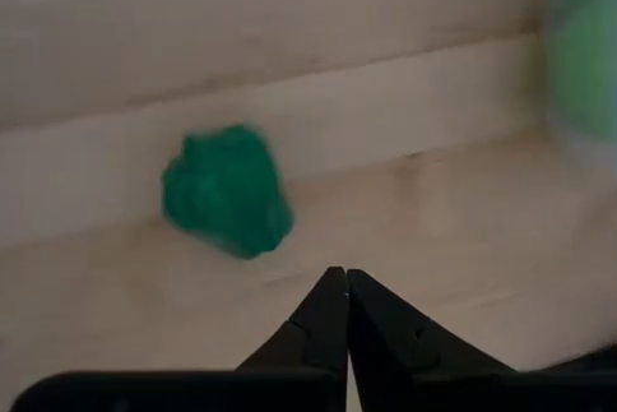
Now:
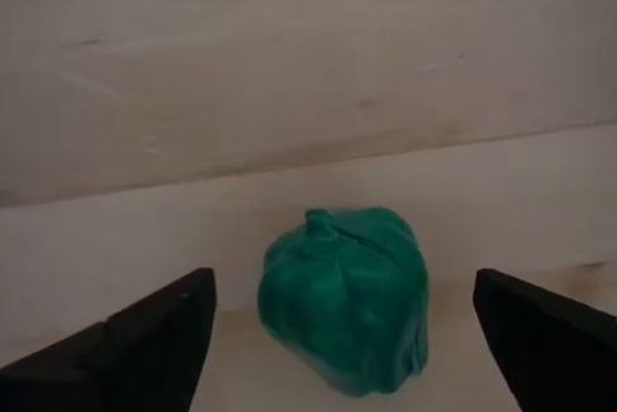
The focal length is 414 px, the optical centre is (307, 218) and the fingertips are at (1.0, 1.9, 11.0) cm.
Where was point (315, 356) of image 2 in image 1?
[210, 233]
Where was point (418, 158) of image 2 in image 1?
[286, 85]
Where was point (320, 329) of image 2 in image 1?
[209, 216]
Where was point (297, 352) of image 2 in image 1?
[196, 233]
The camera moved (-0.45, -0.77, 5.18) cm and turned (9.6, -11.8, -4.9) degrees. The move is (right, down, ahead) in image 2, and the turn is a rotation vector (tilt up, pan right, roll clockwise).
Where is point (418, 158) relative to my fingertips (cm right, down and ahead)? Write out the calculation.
Same point in image 1: (286, 85)
Lens distortion: small
With the camera's turn undone = (286, 85) rotated by (-9.6, 11.8, 4.9) degrees = (379, 160)
Shift in x = 379 − 418 = -39 px
Pixels from centre = 379 − 307 = 72 px
Depth = (focal length × move right − pixels from centre × move ahead) / shift = (414 × (-0.45) − 72 × 5.18) / (-39) = (-186.3 − 372.96) / (-39) = -559.26 / (-39) = 14.3 cm
Right of the camera = (x − centre x) × depth / focal length = (418 − 307) × 14.3 / 414 = 3.8 cm
Down from the camera = (y − centre y) × depth / focal length = (158 − 218) × 14.3 / 414 = -2.1 cm
Offset = (right, down, depth) − fingertips = (3.8, -2.1, 14.3) − (1.0, 1.9, 11.0) = (2.8, -4.0, 3.3) cm
Between the fingers? no
